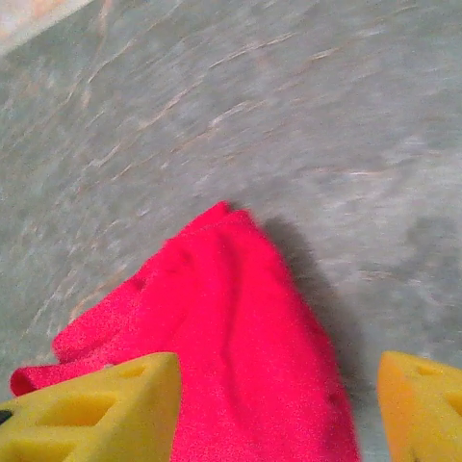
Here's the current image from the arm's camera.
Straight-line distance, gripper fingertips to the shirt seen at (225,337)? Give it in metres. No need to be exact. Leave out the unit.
0.13

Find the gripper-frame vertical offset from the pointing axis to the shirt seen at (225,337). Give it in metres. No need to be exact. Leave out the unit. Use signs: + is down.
0.08

